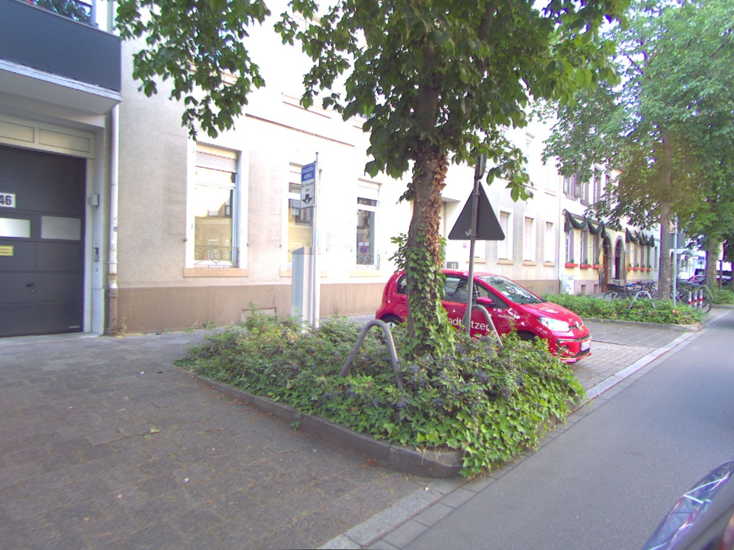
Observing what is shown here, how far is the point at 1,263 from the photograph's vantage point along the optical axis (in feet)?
22.8

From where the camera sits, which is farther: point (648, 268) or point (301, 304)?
point (648, 268)

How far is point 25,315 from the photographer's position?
23.6 feet

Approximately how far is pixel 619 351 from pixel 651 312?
5695 mm

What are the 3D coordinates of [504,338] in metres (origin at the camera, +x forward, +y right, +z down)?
(5.94, 1.73, 0.77)

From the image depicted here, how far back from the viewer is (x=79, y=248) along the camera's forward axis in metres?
7.83

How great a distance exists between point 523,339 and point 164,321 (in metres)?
6.25

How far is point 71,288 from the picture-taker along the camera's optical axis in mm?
7747

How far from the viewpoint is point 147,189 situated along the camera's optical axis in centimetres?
810

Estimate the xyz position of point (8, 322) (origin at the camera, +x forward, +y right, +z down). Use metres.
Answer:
(7.04, -5.87, 0.76)

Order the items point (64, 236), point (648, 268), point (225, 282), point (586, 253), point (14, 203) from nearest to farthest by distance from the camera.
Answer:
1. point (14, 203)
2. point (64, 236)
3. point (225, 282)
4. point (586, 253)
5. point (648, 268)

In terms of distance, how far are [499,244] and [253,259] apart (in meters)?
11.9

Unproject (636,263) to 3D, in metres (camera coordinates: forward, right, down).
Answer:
(36.30, 20.41, -0.88)

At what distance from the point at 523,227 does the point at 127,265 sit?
55.7 feet

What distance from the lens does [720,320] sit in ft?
51.0

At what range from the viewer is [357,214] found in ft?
49.2

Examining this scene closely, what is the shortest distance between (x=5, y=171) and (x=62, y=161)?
2.83 ft

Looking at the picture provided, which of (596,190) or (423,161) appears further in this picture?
(596,190)

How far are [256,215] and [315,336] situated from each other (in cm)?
450

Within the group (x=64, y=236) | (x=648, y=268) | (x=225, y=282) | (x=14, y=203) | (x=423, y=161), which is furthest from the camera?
(x=648, y=268)

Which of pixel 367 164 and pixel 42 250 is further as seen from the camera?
pixel 42 250

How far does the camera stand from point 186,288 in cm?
868

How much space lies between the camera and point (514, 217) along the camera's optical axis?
65.2 ft
